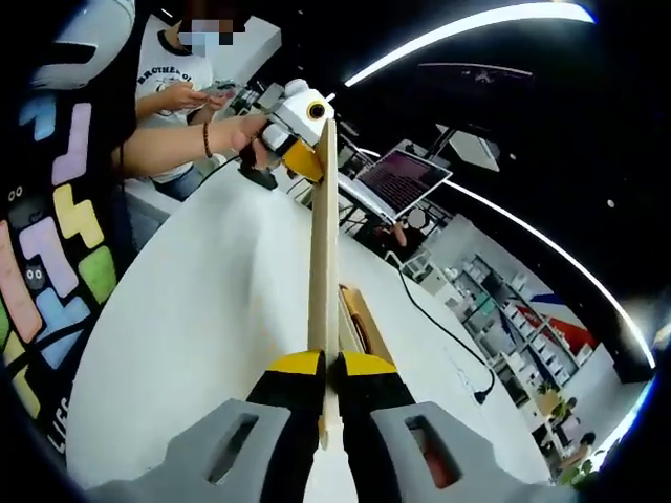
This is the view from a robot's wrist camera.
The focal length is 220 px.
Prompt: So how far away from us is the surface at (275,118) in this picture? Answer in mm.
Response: 231 millimeters.

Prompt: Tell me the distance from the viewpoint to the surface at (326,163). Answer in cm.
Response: 18.0 centimeters.

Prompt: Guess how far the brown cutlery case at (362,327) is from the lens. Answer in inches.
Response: 9.8 inches.

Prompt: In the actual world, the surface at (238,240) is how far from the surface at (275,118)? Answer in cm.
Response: 15.5 centimeters.

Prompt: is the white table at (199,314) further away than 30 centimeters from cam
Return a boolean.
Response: False

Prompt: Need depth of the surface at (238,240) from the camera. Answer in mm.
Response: 240 millimeters.

